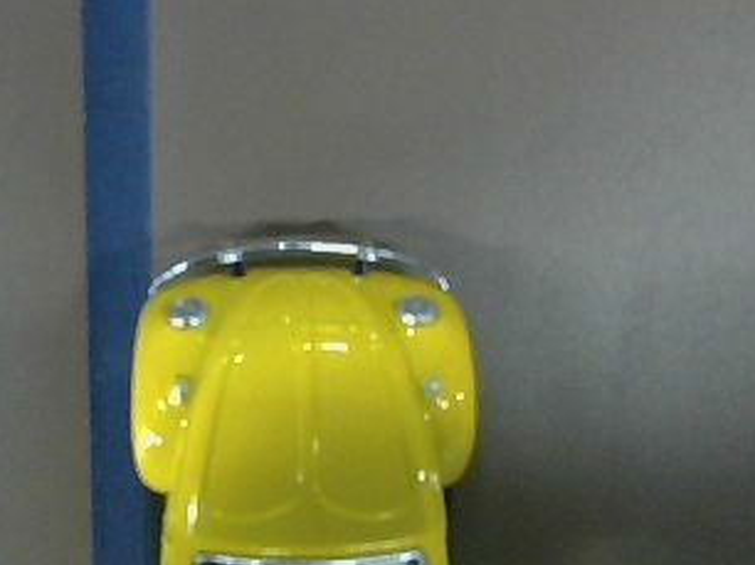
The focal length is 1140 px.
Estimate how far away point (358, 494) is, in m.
0.148
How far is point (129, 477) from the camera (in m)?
0.181
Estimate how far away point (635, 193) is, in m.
0.175
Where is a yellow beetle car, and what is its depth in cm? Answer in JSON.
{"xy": [302, 519], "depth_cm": 14.8}
